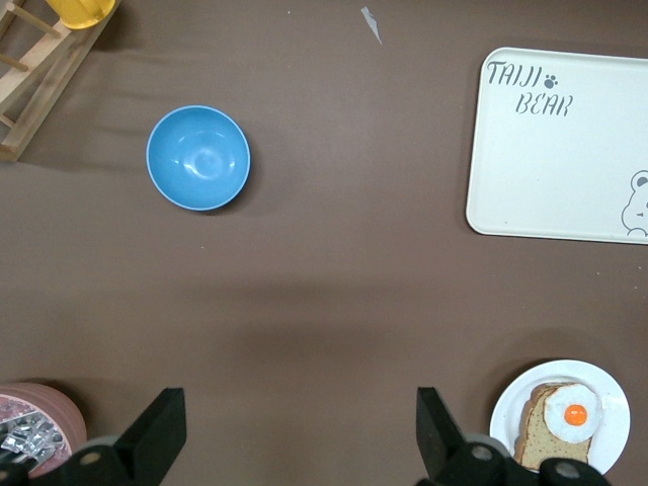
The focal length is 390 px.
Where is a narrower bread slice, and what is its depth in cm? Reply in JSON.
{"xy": [537, 444], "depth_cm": 60.6}
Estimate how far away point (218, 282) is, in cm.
58.6
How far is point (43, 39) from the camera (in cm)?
49.4
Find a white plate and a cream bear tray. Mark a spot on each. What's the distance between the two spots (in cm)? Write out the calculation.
White plate: at (611, 435), depth: about 61.8 cm
Cream bear tray: at (559, 171), depth: about 58.0 cm
Gap in the image plane: about 42.6 cm
Depth gap = 61.8 - 58.0 = 3.8 cm
Straight-line distance = sqrt(gap in the image plane^2 + depth gap^2) = sqrt(42.6^2 + 3.8^2) = 42.8 cm
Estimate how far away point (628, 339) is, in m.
0.621
